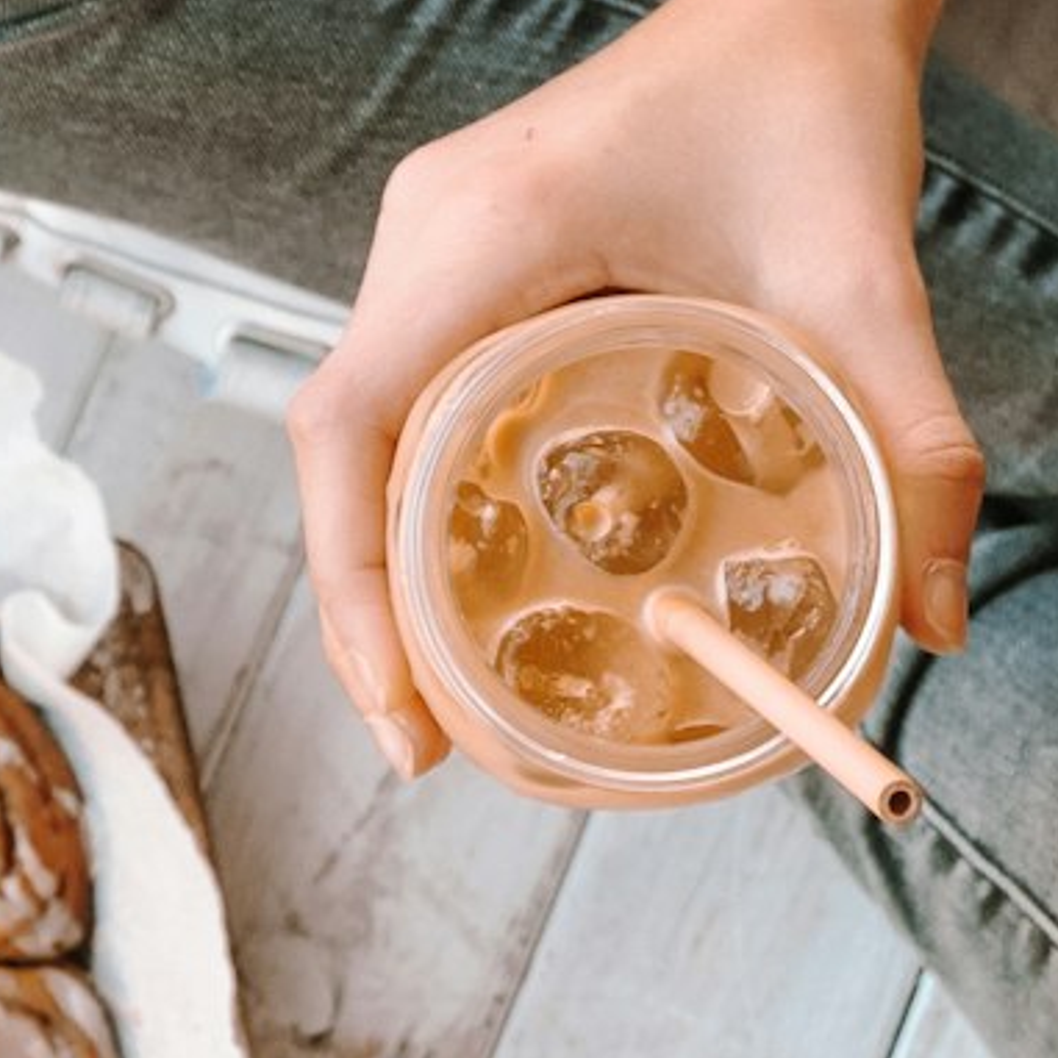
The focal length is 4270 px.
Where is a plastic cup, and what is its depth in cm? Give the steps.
Pixel: (634, 517)
Edges: (429, 701), (842, 387)
Apparent size = √((842 - 429)² + (701 - 387)²) = 519 px
True size ≈ 8.4 cm
Depth = focal length · true size / apparent size = 4270 · 8.4 / 519 = 69.1 cm
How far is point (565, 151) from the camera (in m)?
0.711
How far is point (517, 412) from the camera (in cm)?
69.3
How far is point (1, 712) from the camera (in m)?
0.967
